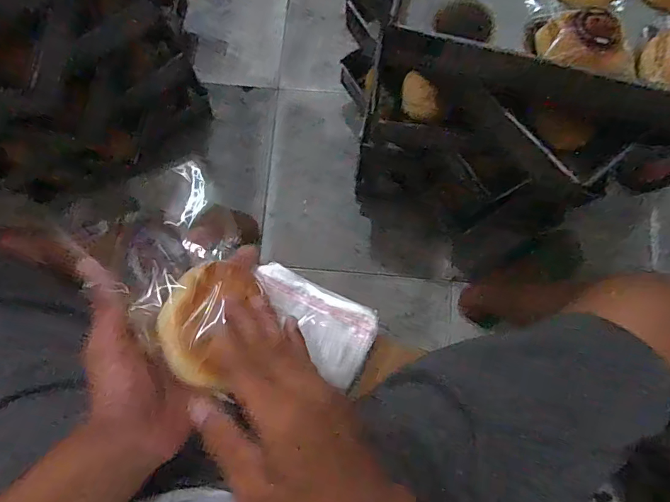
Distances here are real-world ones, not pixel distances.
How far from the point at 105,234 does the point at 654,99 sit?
58.7 centimetres

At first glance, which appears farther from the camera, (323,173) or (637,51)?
(323,173)

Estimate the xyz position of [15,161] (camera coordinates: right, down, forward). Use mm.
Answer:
(-527, -145, 693)

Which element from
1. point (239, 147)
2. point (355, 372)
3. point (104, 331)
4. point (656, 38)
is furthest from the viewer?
point (239, 147)

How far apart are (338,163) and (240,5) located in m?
0.465

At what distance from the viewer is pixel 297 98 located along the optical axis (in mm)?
966

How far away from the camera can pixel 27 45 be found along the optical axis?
607 millimetres

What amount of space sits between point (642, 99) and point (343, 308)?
42.1cm

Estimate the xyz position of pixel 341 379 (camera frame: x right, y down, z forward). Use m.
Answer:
(0.005, 0.142, 0.470)

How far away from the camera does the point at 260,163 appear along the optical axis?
3.120ft

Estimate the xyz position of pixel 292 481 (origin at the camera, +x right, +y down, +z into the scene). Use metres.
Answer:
(-0.026, 0.138, 0.252)

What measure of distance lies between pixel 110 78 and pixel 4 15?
6.71 inches

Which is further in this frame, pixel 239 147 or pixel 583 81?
pixel 239 147

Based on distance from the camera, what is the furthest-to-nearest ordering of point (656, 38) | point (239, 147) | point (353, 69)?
1. point (239, 147)
2. point (353, 69)
3. point (656, 38)

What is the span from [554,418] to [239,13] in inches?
40.74

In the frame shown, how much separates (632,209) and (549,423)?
2.554ft

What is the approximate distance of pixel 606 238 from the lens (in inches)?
39.83

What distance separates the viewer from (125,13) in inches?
26.66

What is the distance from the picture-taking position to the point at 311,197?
37.03 inches

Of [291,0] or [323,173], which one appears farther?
[291,0]

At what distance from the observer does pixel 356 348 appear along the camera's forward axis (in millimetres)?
476

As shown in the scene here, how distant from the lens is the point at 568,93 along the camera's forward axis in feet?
1.886

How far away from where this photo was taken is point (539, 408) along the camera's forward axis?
40.3cm
